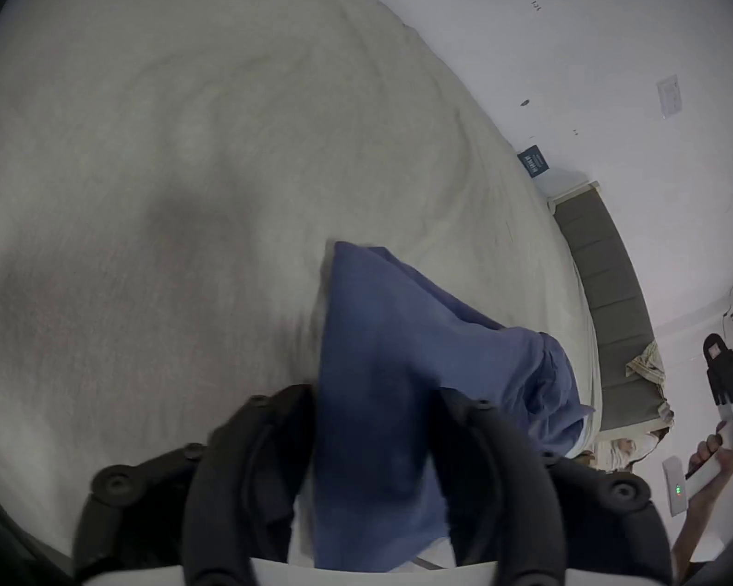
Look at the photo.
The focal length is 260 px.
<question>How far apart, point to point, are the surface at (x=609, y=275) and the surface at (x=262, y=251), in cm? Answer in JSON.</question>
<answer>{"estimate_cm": 125}</answer>
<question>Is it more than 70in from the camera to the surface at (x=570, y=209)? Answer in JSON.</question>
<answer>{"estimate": false}</answer>
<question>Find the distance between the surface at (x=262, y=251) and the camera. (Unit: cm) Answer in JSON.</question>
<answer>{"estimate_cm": 11}</answer>
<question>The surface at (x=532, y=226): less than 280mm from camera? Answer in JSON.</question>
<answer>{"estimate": false}</answer>
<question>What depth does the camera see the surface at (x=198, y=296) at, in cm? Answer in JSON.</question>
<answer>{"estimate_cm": 9}</answer>
